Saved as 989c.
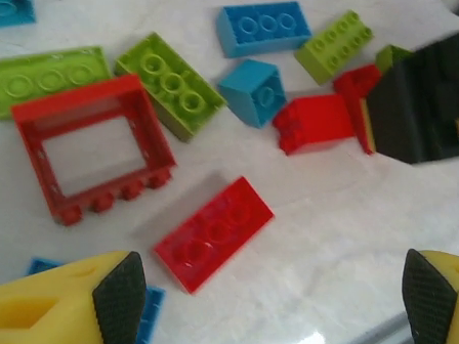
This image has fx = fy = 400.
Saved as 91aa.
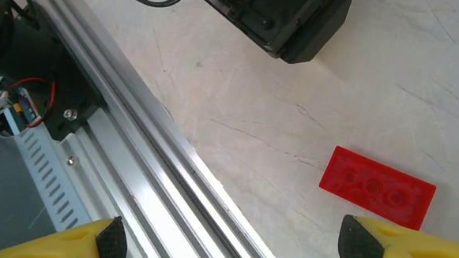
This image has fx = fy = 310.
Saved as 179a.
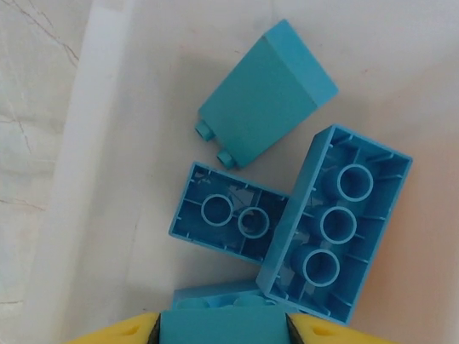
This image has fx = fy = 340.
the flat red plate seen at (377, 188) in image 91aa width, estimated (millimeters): 31
